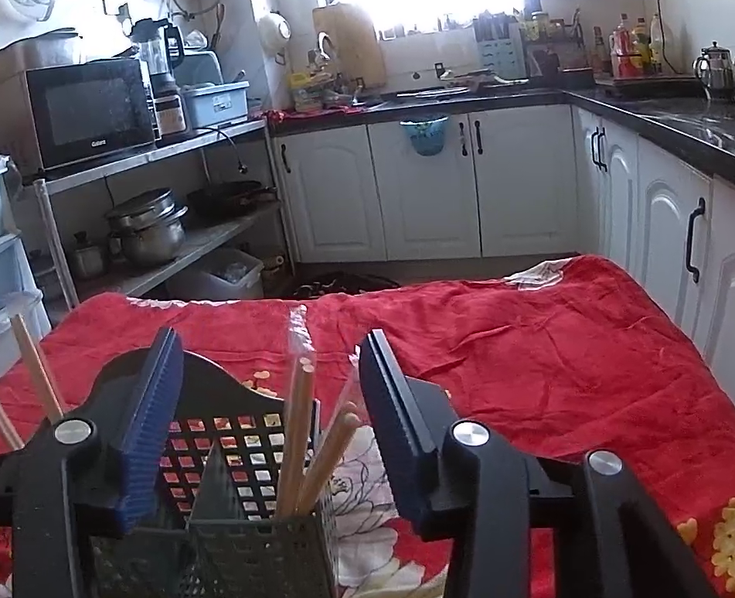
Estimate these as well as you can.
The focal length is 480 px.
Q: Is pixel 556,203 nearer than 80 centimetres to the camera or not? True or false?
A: False.
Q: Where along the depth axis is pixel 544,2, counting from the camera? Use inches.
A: 71.8 inches.
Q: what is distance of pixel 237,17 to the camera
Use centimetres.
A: 191.3 centimetres.
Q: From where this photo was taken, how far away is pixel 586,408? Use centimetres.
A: 36.1 centimetres.
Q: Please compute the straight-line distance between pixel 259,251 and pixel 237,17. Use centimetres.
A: 114.0 centimetres.
